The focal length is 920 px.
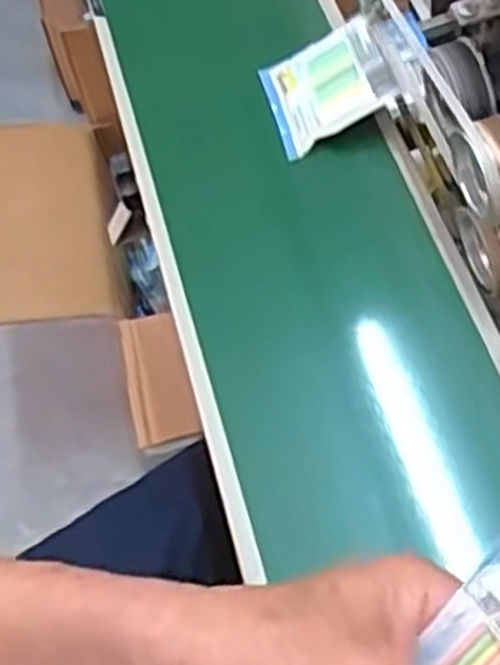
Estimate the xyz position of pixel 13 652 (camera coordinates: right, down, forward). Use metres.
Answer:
(-0.077, 0.104, 0.345)

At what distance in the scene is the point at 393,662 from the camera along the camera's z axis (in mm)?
313

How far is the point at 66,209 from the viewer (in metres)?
1.04

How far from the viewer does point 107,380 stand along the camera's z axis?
1.20 meters

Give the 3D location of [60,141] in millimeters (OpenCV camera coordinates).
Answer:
(-203, -209, 1007)

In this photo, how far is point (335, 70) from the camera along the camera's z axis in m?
0.51

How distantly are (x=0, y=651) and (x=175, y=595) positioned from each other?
59mm

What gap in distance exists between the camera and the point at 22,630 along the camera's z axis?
0.34 m

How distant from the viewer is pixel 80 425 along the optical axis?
47.72 inches

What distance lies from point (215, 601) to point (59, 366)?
88.8 cm

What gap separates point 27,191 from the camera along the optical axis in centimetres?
101.9

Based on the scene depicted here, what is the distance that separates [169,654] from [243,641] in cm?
2.4

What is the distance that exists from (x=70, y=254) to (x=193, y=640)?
77.3cm

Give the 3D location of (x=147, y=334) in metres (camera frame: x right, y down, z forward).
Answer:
(-0.096, -0.003, 0.926)

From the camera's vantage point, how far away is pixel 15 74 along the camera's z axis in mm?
1453

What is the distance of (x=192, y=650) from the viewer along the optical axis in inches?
12.99
